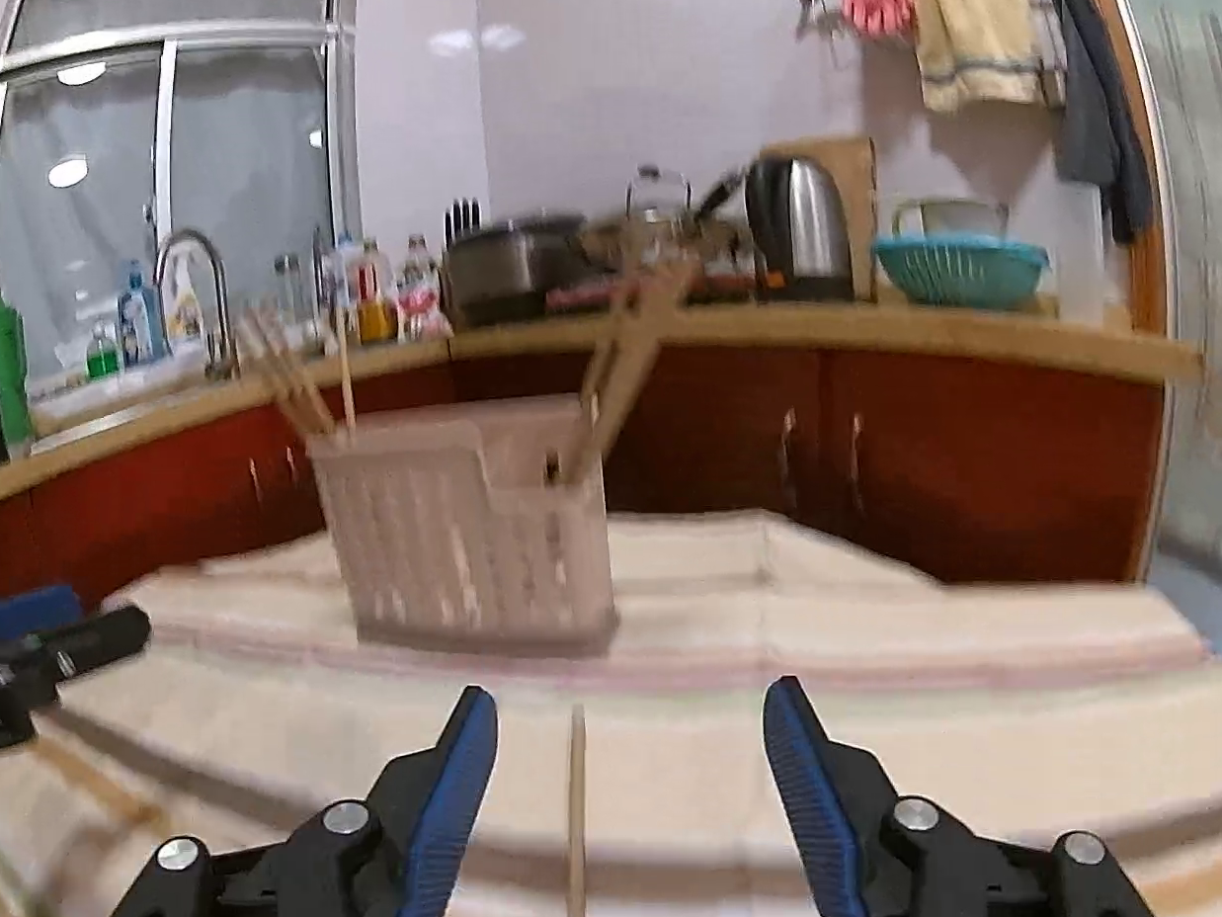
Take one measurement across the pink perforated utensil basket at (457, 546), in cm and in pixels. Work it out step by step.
Physical size ≈ 15.8 cm
Opposite edges: (449, 406), (474, 650)
Size in the image = √((474 - 449)² + (650 - 406)²) = 245 px
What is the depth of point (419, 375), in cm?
102.5
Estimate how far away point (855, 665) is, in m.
0.330
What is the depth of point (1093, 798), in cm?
20.1
